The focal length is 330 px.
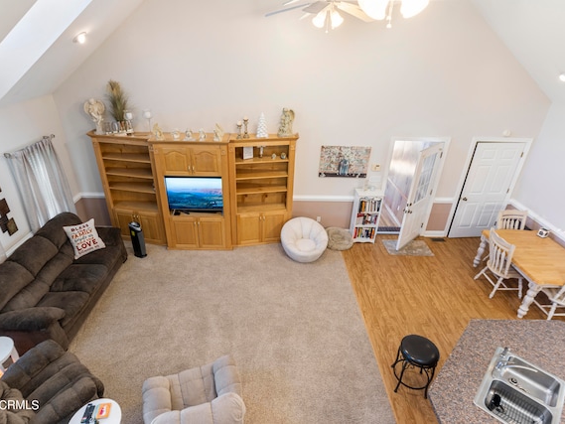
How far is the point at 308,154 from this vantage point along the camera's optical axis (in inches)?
226

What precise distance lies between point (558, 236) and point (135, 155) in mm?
6876

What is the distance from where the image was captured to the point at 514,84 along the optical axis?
5.35 meters

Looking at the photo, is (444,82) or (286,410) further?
(444,82)

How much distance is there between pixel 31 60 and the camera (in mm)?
3635

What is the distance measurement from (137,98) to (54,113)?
139 cm

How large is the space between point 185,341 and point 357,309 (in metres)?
2.41

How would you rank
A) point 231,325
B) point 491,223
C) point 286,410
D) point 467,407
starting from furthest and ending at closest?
1. point 491,223
2. point 231,325
3. point 286,410
4. point 467,407

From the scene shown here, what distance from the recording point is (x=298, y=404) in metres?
3.49

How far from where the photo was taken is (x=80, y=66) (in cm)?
487

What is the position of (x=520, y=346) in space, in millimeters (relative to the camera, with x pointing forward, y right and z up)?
(3081, 2155, -1215)

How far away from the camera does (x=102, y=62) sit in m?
4.86

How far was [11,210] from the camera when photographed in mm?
4308

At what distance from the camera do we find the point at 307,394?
3.59 meters

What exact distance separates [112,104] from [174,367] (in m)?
3.96

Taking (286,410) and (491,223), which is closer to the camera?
(286,410)

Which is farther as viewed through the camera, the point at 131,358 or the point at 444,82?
the point at 444,82

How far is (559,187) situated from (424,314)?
2.99m

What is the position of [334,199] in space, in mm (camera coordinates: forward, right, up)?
(6182, 953, 241)

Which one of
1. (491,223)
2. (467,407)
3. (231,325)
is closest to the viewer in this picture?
(467,407)

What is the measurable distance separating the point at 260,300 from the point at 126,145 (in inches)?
135

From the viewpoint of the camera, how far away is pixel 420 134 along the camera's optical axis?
568 cm

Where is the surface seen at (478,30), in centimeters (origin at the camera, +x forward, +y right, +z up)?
(495, 285, 266)
